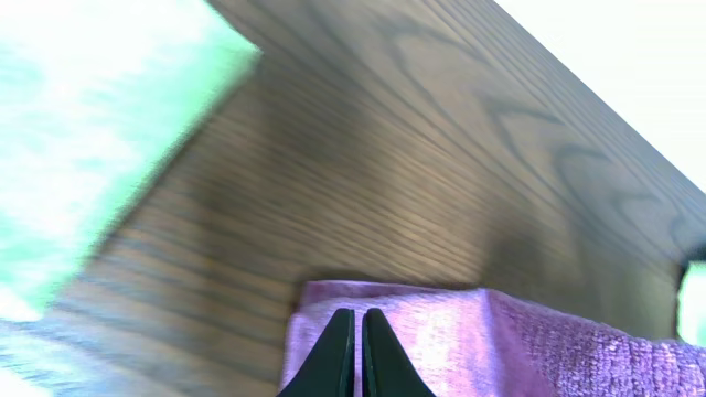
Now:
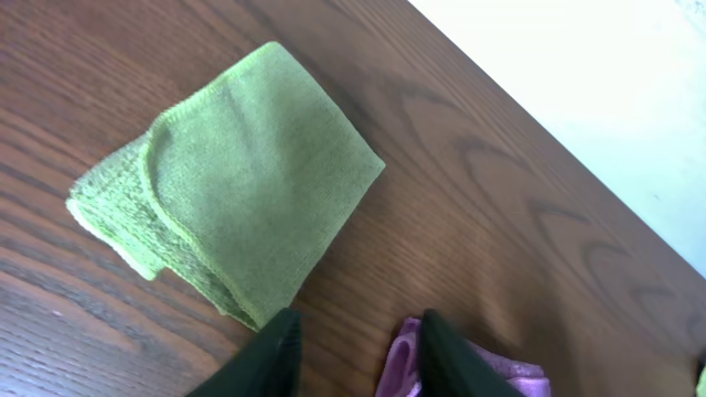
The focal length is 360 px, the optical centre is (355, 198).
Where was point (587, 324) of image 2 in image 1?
[561, 242]
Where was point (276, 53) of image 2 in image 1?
out of view
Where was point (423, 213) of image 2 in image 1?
[338, 122]
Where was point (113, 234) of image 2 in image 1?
out of view
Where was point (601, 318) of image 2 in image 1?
[578, 232]
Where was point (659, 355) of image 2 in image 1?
[640, 265]
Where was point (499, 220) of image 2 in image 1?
[446, 126]
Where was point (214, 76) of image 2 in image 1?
out of view
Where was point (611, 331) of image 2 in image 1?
[589, 246]
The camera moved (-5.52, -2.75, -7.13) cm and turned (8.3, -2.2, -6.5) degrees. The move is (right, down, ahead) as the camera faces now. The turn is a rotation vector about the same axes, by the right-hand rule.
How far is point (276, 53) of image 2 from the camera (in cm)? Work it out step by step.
In image 1: out of view, so can't triangulate
Depth by eye ~ 22.2 cm
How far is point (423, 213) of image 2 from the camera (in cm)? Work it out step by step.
In image 1: (338, 122)
Lens distortion: small
Corrected for the turn = (338, 122) rotated by (-8.3, 2.2, 6.5) degrees = (358, 175)
Shift in x = 358 - 423 = -65 px
Pixels from centre = 358 - 355 = 3 px
Depth = (focal length * move right - pixels from centre * move ahead) / shift = (360 * (-5.52) - 3 * (-7.13)) / (-65) = (-1987.2 - (-21.39)) / (-65) = -1965.81 / (-65) = 30.2 cm
